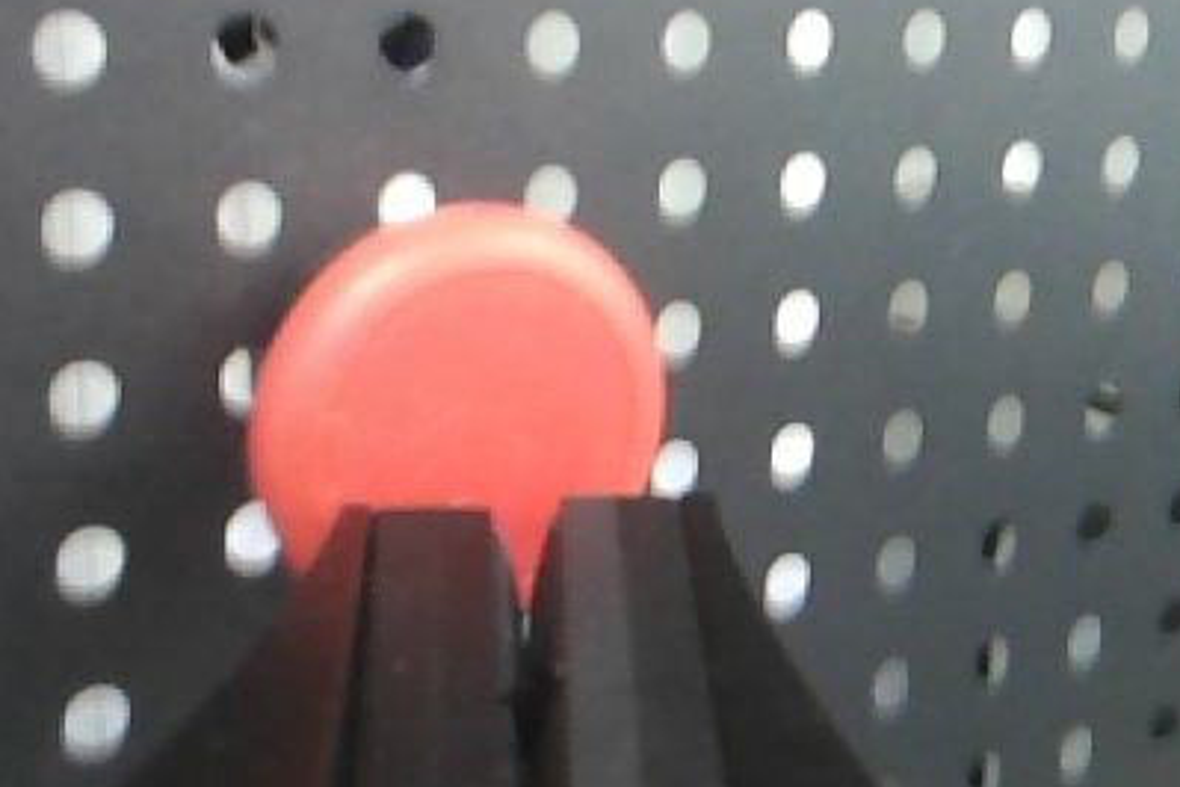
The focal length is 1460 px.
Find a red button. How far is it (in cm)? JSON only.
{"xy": [459, 359], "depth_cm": 13.8}
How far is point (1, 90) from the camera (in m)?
0.141
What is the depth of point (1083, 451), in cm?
20.0
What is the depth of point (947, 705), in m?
0.201
